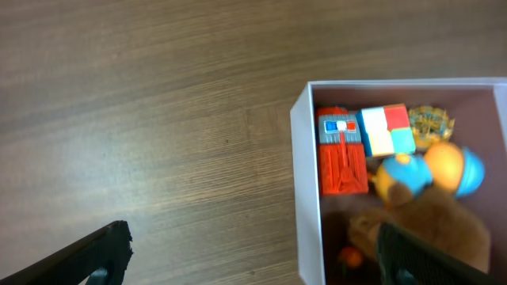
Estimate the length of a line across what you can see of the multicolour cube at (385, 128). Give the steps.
Real size ≈ 5.1 cm
Endpoints: (382, 107), (389, 155)
Size in pixels = √((389 - 382)² + (155 - 107)²) = 49 px
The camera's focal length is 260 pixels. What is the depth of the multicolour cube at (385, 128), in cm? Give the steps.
Depth = focal length · real size / size in pixels = 260 · 5.1 / 49 = 27.1 cm
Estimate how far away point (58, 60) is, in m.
0.320
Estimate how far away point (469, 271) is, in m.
0.060
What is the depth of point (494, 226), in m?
0.249
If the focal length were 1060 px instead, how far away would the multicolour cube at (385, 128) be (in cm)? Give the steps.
Depth = focal length · real size / size in pixels = 1060 · 5.1 / 49 = 110.3 cm
